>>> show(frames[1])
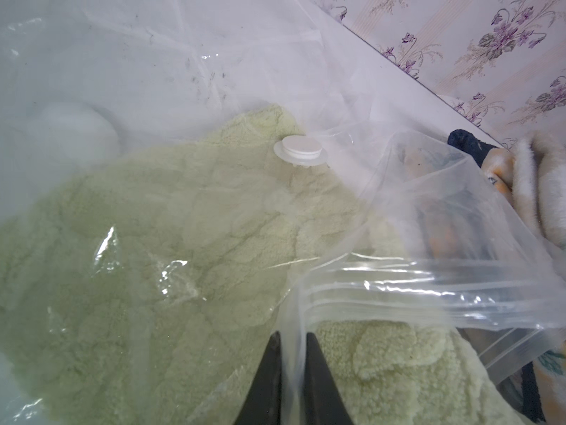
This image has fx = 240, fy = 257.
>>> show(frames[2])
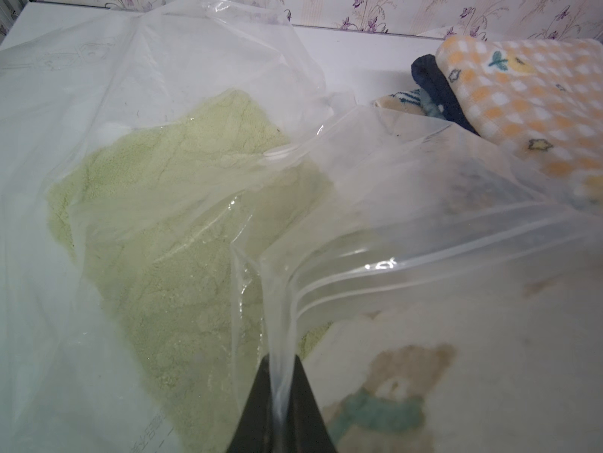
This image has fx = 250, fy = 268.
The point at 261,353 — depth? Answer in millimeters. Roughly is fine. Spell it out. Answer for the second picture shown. one hundred ninety-four millimetres
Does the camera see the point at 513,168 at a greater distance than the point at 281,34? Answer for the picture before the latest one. no
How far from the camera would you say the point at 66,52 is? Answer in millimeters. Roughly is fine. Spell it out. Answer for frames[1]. two hundred one millimetres
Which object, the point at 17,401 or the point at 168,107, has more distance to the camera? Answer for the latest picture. the point at 168,107
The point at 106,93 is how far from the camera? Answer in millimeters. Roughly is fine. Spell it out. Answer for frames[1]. two hundred four millimetres
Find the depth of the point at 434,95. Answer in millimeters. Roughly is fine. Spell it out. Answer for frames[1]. four hundred eighty-six millimetres
